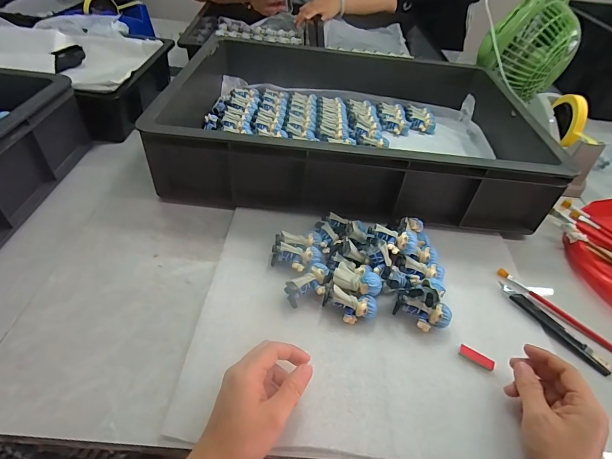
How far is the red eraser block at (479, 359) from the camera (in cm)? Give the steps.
Opposite edges: (459, 347), (494, 367)
True span ≈ 4.5 cm
Apparent span = sqrt((494 - 459)^2 + (367 - 347)^2) = 40 px
Focal length ≈ 350 px
Depth = focal length * true span / apparent span = 350 * 4.5 / 40 = 39.4 cm
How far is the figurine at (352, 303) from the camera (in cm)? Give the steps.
Opposite edges: (323, 297), (374, 315)
True span ≈ 6.3 cm
Apparent span = sqrt((374 - 323)^2 + (315 - 297)^2) = 54 px
Depth = focal length * true span / apparent span = 350 * 6.3 / 54 = 40.8 cm
